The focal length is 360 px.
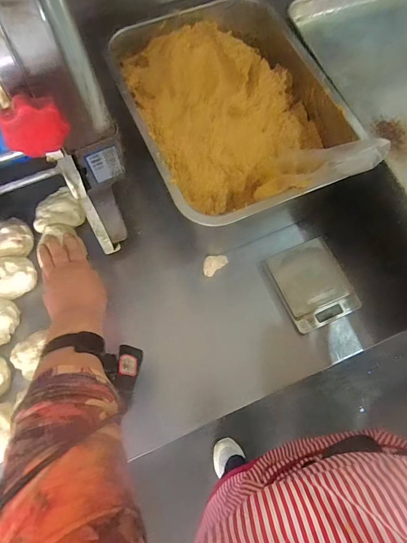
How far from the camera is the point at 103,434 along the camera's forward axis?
30.8cm

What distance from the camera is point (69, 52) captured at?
0.948 feet

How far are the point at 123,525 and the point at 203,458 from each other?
42.91 inches

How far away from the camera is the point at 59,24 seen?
10.98 inches

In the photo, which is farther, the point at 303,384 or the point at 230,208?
the point at 303,384

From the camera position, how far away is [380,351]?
1193 mm

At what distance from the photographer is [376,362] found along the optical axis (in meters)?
1.199

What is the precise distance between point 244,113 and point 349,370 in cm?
104.0

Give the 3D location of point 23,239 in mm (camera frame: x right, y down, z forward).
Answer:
(-270, -47, 541)

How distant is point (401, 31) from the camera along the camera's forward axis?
608mm

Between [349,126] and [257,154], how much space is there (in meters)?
0.122

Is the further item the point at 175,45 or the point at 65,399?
the point at 175,45

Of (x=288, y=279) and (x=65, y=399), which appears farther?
(x=288, y=279)

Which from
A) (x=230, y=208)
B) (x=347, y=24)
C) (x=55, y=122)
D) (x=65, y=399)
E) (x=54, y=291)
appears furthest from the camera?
(x=347, y=24)

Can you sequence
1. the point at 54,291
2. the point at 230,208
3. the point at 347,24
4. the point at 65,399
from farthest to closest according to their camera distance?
the point at 347,24 > the point at 230,208 > the point at 54,291 > the point at 65,399

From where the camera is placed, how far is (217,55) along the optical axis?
521mm

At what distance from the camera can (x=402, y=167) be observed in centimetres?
52.3

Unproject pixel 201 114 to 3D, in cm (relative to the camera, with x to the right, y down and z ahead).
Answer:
(-0.3, -20.9, 49.0)

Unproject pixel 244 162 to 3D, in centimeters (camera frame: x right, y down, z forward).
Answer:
(5.7, -15.1, 50.7)

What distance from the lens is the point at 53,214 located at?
548 mm

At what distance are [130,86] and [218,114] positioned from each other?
129mm

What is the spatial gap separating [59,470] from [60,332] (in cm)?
18.4
